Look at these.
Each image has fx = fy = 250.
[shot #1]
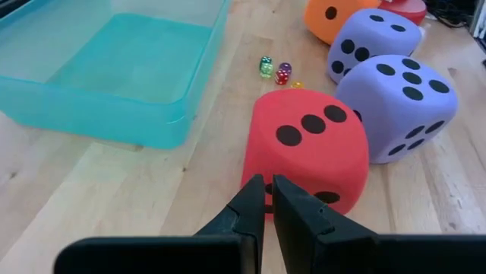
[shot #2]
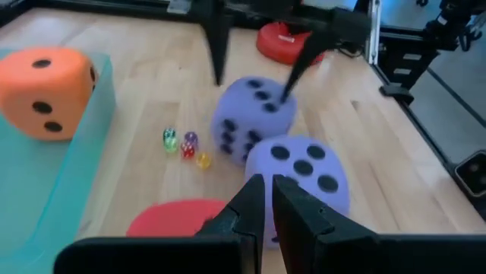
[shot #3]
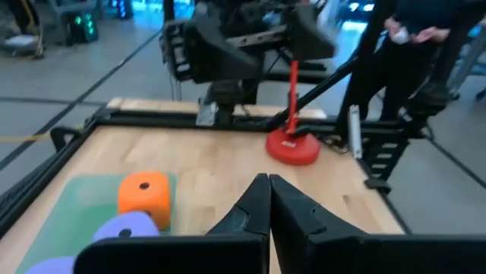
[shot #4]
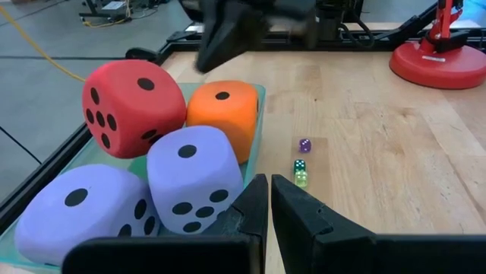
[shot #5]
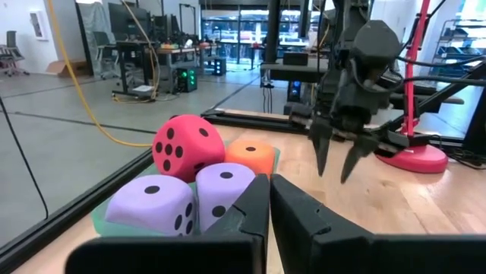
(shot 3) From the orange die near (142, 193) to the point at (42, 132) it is 2.217 m.
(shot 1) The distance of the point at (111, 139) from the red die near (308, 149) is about 0.186 m.
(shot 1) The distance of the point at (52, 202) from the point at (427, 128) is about 0.315 m.
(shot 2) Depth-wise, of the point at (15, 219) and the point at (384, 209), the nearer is the point at (15, 219).
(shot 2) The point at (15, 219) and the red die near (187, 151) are 0.172 m apart.
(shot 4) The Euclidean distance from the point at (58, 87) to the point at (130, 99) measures 2.632 m.
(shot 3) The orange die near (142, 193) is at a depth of 0.399 m.
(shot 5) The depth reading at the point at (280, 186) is 0.092 m.
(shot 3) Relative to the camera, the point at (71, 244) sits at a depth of 0.401 m.
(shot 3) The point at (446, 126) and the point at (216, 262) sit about 3.542 m from each other.
